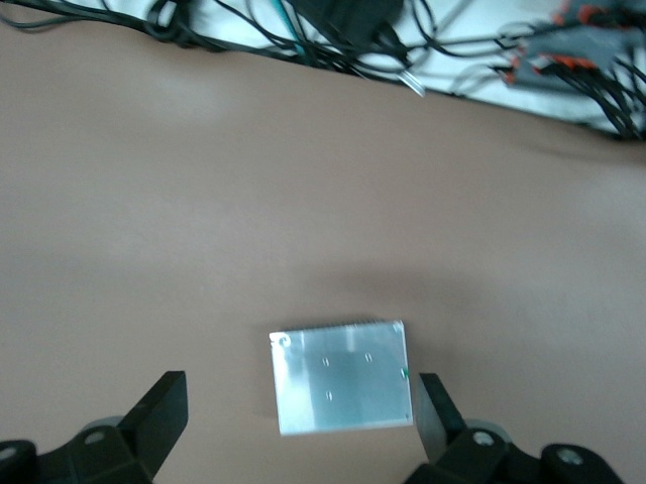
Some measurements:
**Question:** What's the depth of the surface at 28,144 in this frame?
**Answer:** That's 43.2 centimetres.

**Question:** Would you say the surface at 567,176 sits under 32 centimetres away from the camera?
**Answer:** Nope.

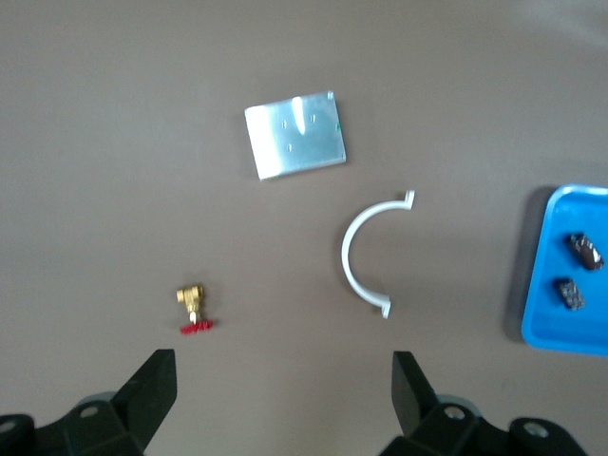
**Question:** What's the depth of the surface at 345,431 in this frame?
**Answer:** That's 63.2 centimetres.

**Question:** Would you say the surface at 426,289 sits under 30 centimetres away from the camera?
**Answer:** Nope.

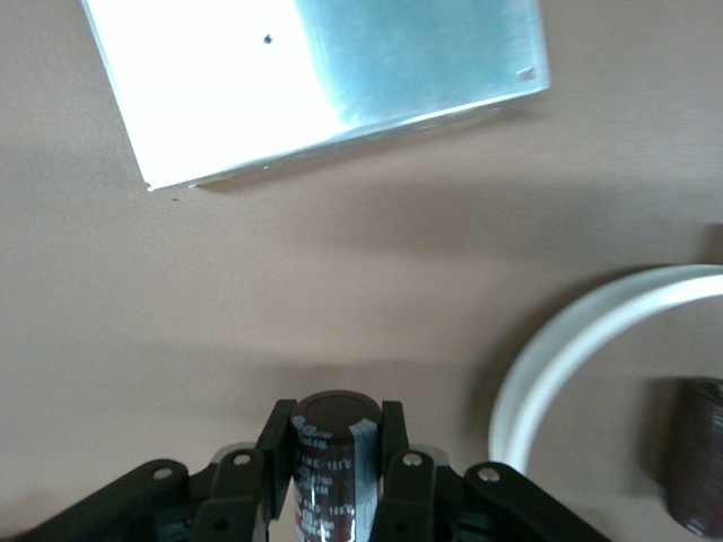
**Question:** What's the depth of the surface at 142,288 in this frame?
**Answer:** That's 18.8 centimetres.

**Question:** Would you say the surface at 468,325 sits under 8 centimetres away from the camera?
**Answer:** Nope.

